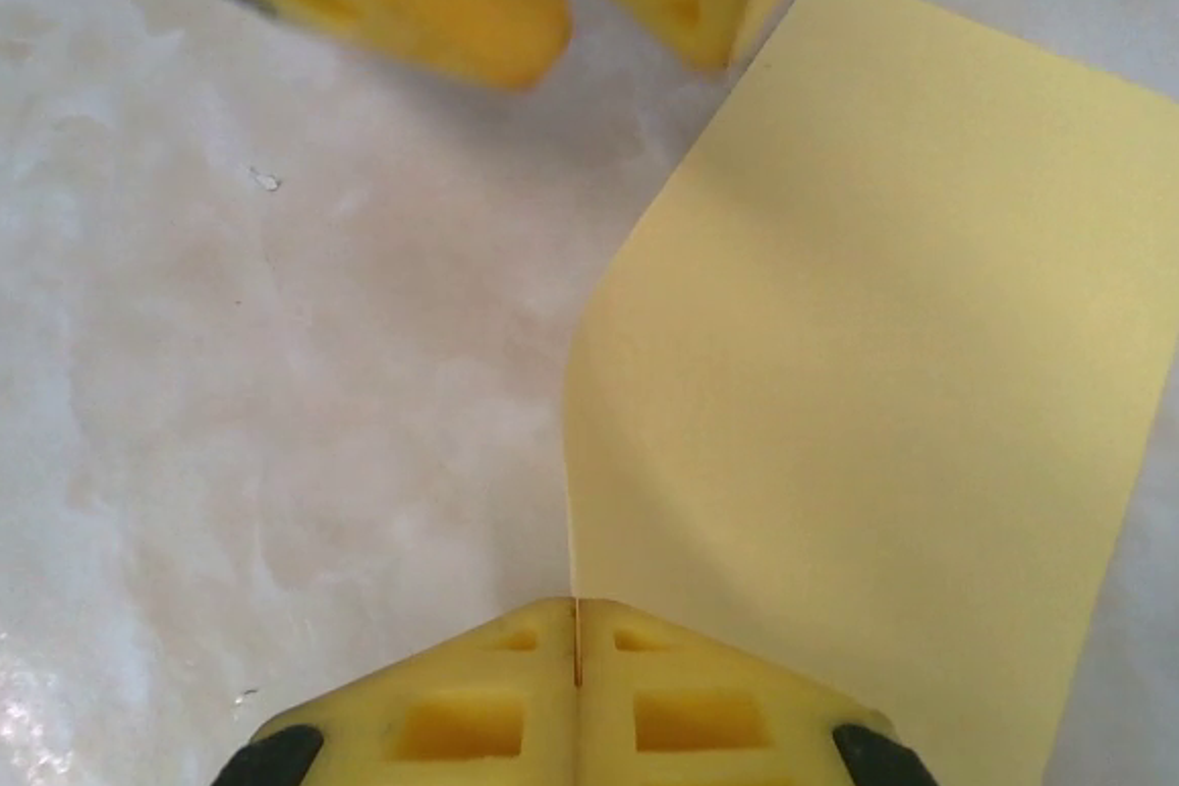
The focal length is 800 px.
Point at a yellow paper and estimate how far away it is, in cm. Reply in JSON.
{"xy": [868, 363], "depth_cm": 14.8}
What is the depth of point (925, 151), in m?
0.169
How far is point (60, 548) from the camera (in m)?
0.128
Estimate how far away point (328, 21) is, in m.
0.104
